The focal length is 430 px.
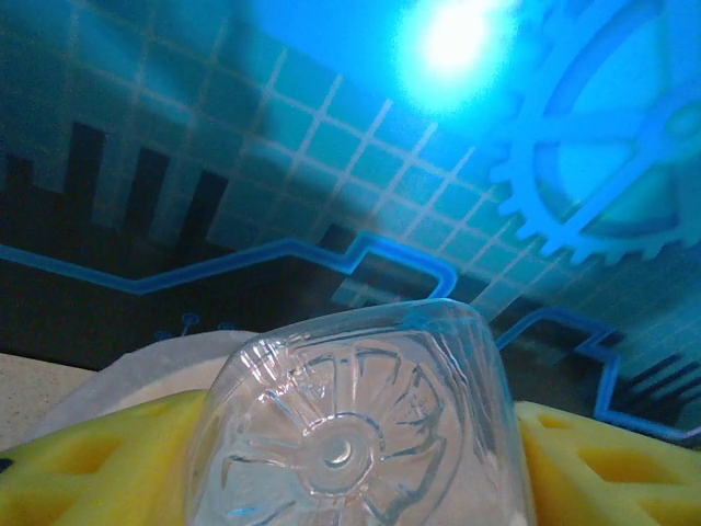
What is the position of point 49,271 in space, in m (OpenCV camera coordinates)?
(-0.261, 0.008, 0.367)

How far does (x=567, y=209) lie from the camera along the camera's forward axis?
0.36 meters

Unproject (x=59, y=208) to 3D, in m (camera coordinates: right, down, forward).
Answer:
(-0.224, -0.041, 0.324)

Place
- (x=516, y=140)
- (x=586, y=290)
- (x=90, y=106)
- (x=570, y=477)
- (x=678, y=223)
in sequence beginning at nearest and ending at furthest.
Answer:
1. (x=570, y=477)
2. (x=90, y=106)
3. (x=516, y=140)
4. (x=678, y=223)
5. (x=586, y=290)

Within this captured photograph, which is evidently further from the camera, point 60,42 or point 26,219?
point 26,219

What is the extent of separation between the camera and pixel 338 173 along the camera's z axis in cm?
32.2

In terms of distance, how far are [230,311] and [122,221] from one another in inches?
5.18

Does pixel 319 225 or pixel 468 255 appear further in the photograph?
pixel 468 255

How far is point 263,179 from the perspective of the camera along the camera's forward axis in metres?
0.32

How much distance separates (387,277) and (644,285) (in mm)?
271

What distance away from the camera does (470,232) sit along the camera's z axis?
0.37 metres

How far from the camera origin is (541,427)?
78mm

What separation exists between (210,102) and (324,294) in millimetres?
202

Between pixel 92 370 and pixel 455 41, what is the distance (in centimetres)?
48.0

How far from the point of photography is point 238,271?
1.254 ft

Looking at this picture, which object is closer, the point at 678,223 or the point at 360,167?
the point at 360,167

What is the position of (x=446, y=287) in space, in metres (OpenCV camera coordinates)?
(0.094, 0.025, 0.417)

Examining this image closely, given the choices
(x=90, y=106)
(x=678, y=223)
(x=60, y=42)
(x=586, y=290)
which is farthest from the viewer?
(x=586, y=290)

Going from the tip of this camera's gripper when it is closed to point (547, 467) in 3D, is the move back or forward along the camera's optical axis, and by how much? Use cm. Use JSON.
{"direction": "back", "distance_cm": 1.8}

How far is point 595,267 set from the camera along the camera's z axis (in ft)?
1.36

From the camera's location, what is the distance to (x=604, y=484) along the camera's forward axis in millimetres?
60

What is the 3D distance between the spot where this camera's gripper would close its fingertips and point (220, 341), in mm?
134

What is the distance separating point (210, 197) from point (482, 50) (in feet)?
0.71

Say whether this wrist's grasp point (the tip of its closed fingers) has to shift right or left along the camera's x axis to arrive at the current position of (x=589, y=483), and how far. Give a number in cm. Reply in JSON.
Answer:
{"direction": "right", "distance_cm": 3.4}

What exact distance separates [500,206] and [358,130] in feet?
0.45

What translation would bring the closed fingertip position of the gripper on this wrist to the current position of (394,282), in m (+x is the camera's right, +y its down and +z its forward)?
(0.041, -0.015, 0.314)

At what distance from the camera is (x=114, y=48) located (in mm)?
252
